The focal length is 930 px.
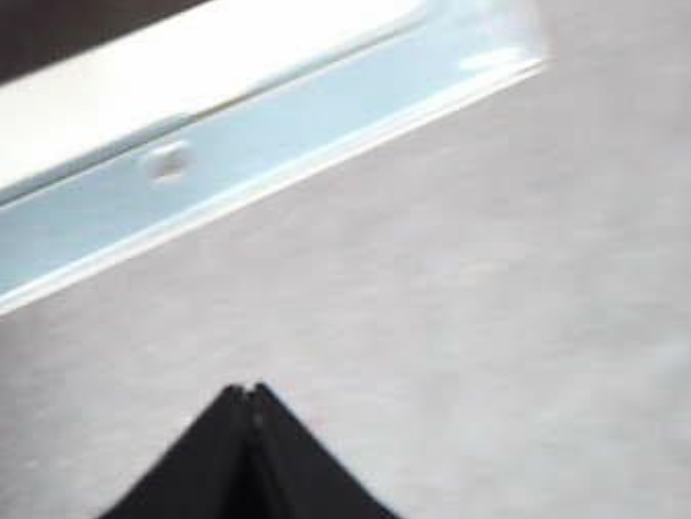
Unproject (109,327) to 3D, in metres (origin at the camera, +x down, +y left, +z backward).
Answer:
(0.018, 0.062, -0.241)

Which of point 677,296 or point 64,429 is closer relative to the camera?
point 64,429

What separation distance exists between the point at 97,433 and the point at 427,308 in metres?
0.100

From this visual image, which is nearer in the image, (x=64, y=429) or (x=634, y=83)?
(x=64, y=429)

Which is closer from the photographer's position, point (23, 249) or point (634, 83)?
point (23, 249)

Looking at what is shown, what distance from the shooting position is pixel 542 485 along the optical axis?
0.300 m

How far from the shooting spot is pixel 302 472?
4.01 inches

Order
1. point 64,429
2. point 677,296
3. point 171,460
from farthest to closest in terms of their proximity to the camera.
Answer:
point 677,296
point 64,429
point 171,460

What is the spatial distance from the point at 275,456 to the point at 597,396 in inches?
8.52

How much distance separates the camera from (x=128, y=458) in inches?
9.77

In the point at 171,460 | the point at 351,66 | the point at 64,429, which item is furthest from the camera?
the point at 64,429

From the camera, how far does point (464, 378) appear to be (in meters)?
0.284

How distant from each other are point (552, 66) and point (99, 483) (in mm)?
175

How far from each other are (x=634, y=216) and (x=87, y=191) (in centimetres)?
17.9

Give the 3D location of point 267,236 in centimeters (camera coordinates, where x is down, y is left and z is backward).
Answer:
(-0.6, 2.1, -25.4)

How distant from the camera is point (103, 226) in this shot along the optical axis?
0.190m

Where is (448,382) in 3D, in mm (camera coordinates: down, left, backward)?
(36, -30, -282)

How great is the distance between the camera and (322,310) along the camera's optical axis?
264 millimetres

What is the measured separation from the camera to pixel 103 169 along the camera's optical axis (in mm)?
189

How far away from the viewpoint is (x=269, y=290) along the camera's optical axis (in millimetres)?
257

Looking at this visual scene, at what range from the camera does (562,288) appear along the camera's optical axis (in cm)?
29.3

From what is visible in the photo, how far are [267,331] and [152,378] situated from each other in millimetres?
34

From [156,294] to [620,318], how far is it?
0.147m
